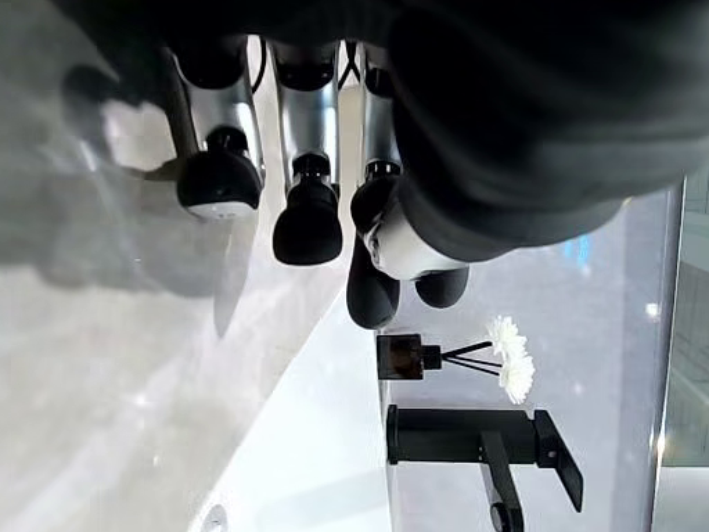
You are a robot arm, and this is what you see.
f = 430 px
Give me the range from the camera to point (204,345). Use centimeters.
Roughly 12.4 centimeters
For this image, determine the depth of point (641,410). Use centimeters.
Roughly 51.9 centimeters
How far is it from point (158,298) over to point (22,215) in centimeters?
Roughly 3.9 centimeters
how far point (204,345) from point (641,410)
Use centimeters.
Roughly 58.3 centimeters
Who's farther from the camera here, point (22,215) or point (166,414)?
Point (166,414)
Measure how far point (166,414) and point (94,374) are from each other. Use centimeters.
Roughly 2.7 centimeters
What's the distance from my viewpoint to point (446,11) in centimeters?
Roughly 5.0 centimeters
